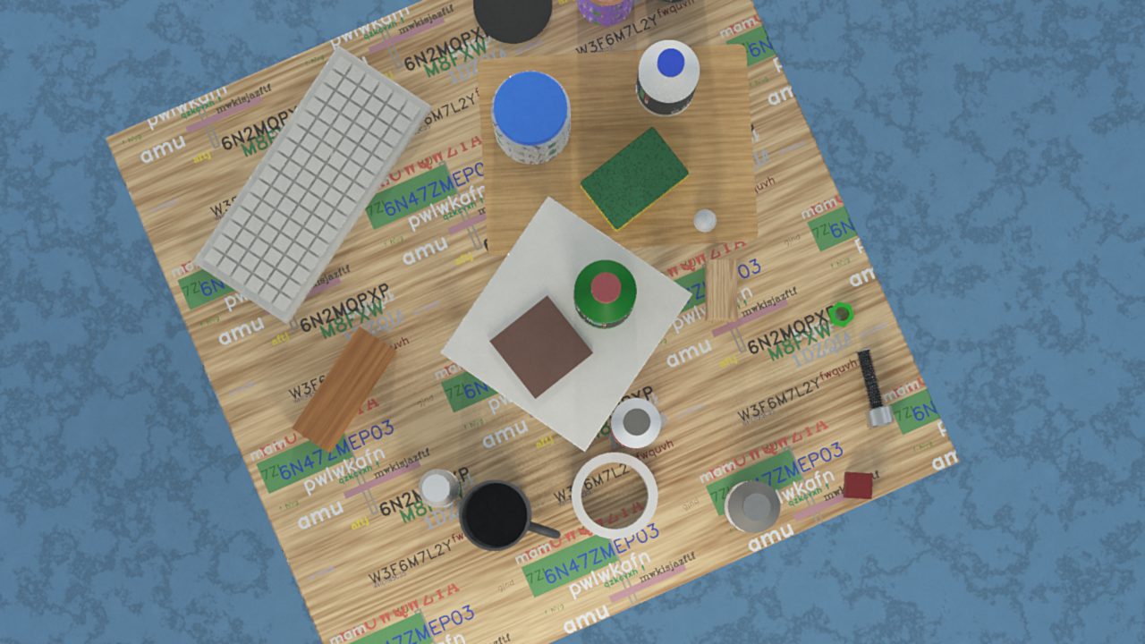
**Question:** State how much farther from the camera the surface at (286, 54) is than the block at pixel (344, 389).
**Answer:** roughly 0.68 m

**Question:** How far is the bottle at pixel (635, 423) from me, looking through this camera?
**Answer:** roughly 2.59 m

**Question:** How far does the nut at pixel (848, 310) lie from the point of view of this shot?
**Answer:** roughly 2.71 m

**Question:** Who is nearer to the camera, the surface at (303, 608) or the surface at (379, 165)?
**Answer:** the surface at (379, 165)

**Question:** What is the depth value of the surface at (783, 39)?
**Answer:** roughly 3.35 m

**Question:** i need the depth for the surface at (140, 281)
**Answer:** roughly 3.33 m

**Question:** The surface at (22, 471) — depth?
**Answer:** roughly 3.31 m

